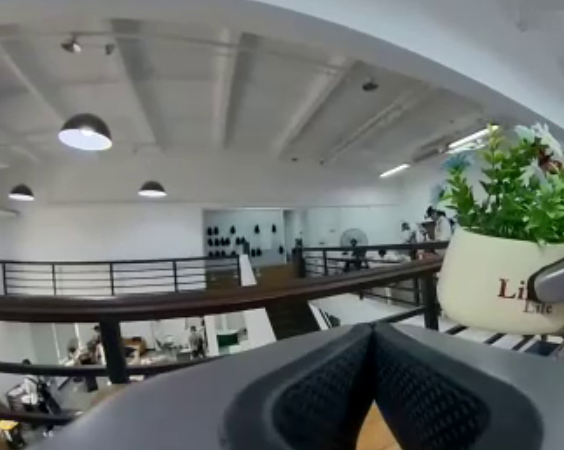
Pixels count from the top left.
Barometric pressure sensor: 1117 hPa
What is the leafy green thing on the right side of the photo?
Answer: A potted plant
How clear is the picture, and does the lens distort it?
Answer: It's somewhat soft and low in detail, with strong wide-angle distortion that bends straight lines.
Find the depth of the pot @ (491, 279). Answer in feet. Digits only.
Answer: 0.5
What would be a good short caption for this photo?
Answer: Gripper's view over a workshop balcony
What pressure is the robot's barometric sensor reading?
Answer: 1117 hPa
